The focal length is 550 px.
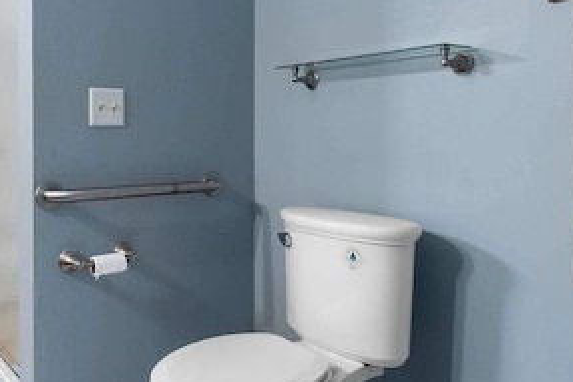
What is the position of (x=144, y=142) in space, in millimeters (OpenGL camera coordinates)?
(-451, 153, -1666)

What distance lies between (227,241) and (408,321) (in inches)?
27.5

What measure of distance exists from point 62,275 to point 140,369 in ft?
1.37

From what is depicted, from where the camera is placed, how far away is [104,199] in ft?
5.15

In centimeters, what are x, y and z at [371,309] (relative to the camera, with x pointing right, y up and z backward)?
(19, -28, -144)

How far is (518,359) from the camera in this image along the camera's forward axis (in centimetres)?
145

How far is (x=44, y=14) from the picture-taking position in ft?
4.58

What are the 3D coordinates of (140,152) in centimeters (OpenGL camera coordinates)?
(-46, 12, -166)

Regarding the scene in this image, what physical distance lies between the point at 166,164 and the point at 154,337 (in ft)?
1.82

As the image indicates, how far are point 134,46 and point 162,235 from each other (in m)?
0.61

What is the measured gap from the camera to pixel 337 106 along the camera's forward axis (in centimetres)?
172

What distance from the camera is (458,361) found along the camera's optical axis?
155cm

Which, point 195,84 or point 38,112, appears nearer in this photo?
point 38,112

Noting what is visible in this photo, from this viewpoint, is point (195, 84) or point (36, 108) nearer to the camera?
point (36, 108)

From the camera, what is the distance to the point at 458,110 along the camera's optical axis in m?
1.47

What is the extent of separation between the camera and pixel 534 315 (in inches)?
55.6

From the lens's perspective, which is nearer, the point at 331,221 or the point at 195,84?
the point at 331,221

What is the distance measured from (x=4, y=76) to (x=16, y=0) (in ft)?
1.09

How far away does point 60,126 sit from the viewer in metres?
1.47

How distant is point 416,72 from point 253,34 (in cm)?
65

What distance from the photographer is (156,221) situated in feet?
5.64
